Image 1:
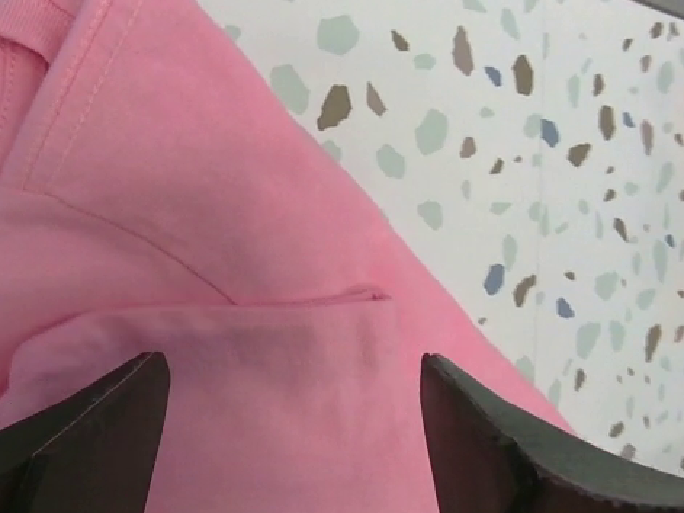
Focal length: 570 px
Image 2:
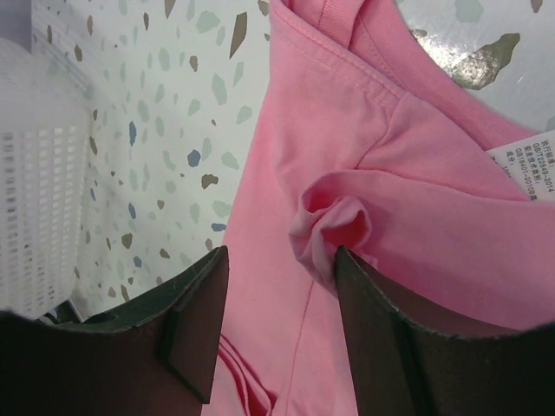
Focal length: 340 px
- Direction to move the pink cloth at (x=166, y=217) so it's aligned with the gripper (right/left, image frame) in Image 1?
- Right.
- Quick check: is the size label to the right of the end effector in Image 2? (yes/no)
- Yes.
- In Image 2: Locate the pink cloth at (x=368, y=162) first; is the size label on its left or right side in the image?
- Right.
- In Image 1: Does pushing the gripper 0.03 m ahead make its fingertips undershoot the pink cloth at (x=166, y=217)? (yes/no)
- Yes.
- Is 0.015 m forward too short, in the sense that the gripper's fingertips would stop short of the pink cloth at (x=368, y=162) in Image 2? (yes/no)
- Yes.
